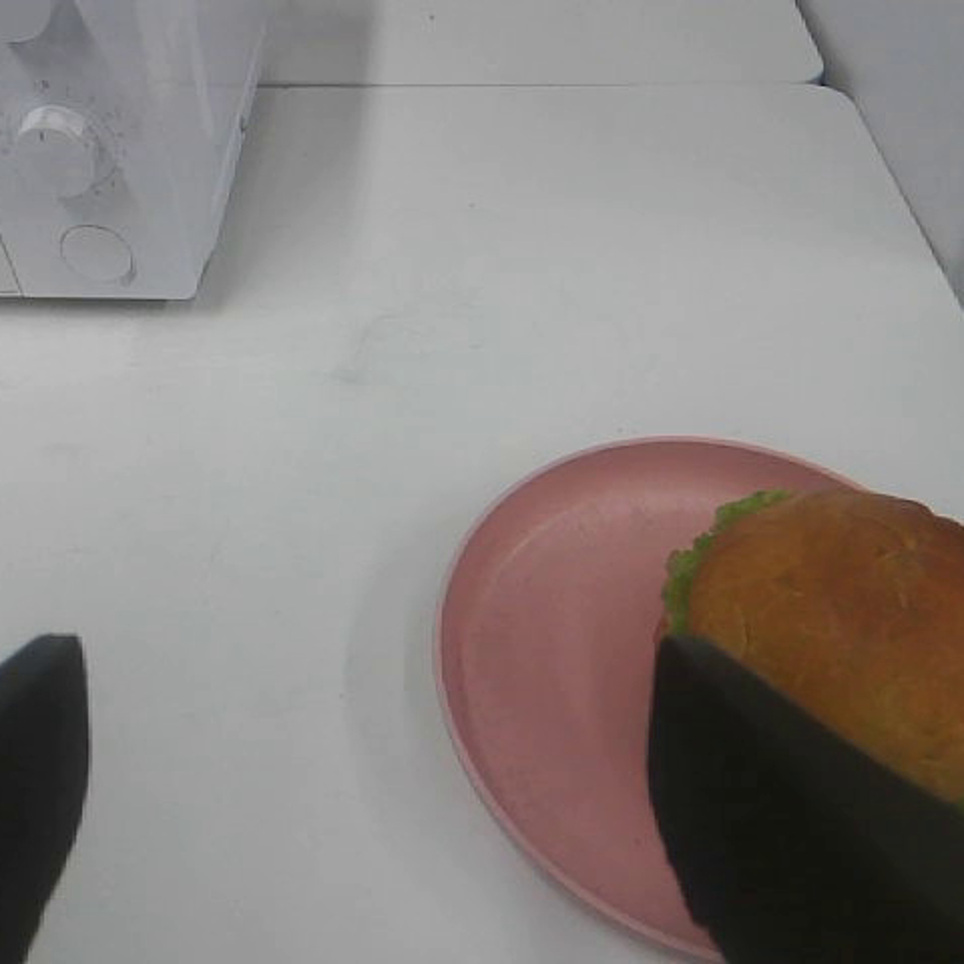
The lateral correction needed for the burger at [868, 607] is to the right.
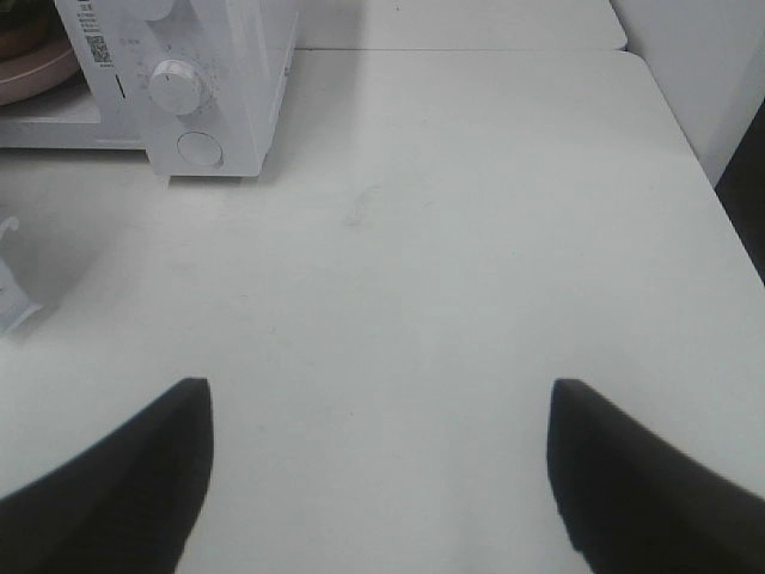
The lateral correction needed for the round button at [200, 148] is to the left.
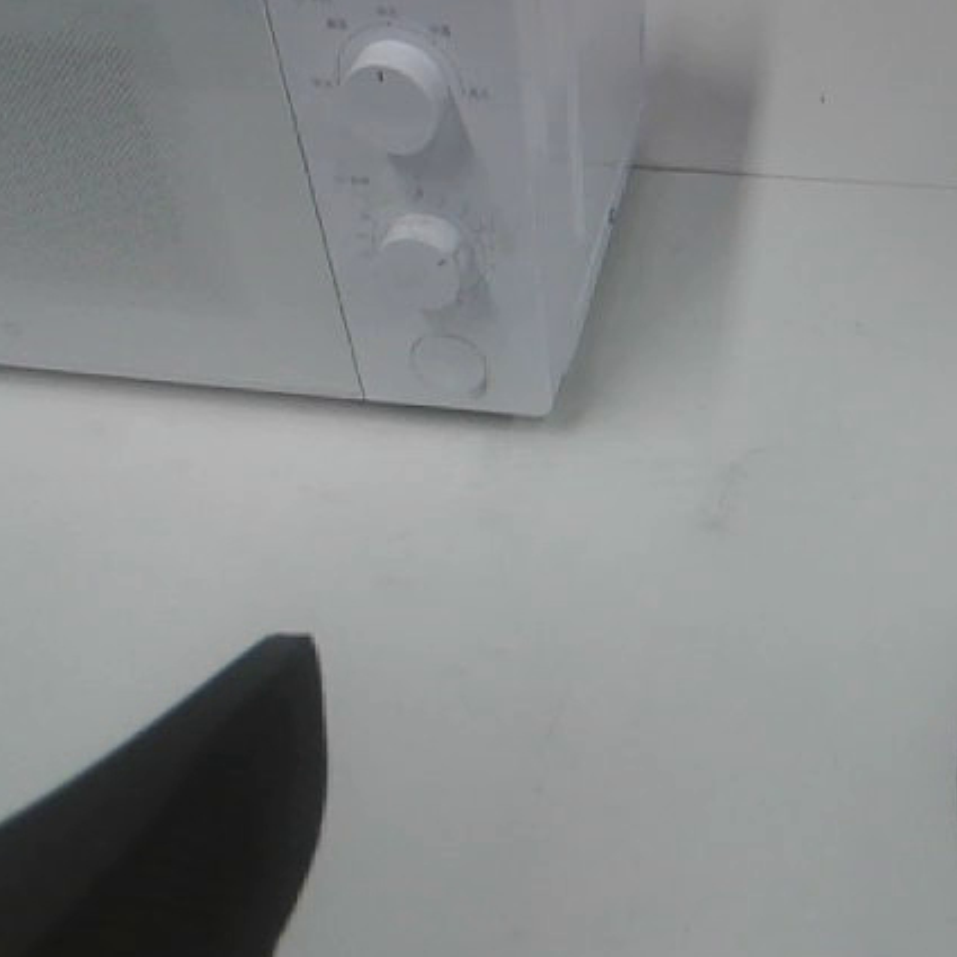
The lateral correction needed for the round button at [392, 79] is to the left.
